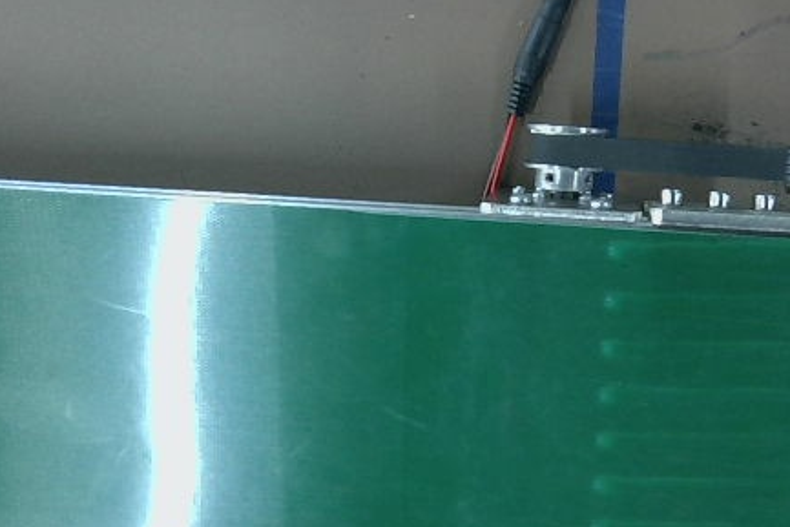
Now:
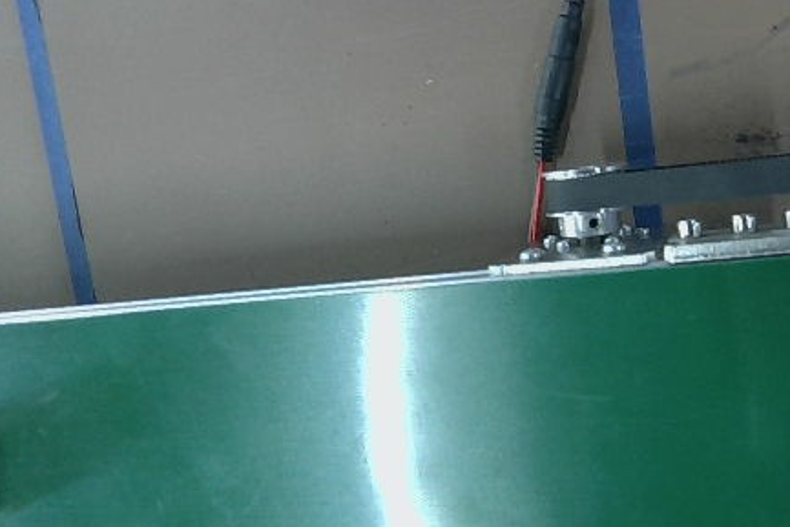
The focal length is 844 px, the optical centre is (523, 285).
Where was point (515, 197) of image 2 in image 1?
[480, 144]
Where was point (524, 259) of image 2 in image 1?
[515, 202]
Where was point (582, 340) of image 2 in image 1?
[560, 284]
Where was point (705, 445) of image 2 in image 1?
[654, 393]
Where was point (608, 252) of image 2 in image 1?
[596, 207]
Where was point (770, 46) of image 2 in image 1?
[735, 49]
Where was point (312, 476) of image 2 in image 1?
[259, 387]
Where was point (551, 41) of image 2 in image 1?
[543, 2]
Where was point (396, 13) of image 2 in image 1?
out of view
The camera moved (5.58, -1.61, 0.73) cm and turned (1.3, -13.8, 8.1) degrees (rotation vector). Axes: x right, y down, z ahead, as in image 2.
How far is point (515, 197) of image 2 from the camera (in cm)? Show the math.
In image 1: (480, 144)
Lens distortion: small
With the camera's turn undone = (480, 144) rotated by (-1.3, 13.8, -8.1) degrees = (666, 155)
Shift in x = 666 - 515 = 151 px
Pixels from centre = 666 - 523 = 143 px
Depth = (focal length × move right - pixels from centre × move ahead) / shift = (844 × 5.58 - 143 × 0.73) / 151 = (4709.52 - 104.39) / 151 = 4605.13 / 151 = 30.5 cm
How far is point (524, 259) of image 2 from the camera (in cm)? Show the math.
In image 1: (515, 202)
Lens distortion: small
With the camera's turn undone = (515, 202) rotated by (-1.3, 13.8, -8.1) degrees = (710, 207)
Shift in x = 710 - 524 = 186 px
Pixels from centre = 710 - 523 = 187 px
Depth = (focal length × move right - pixels from centre × move ahead) / shift = (844 × 5.58 - 187 × 0.73) / 186 = (4709.52 - 136.51) / 186 = 4573.01 / 186 = 24.6 cm
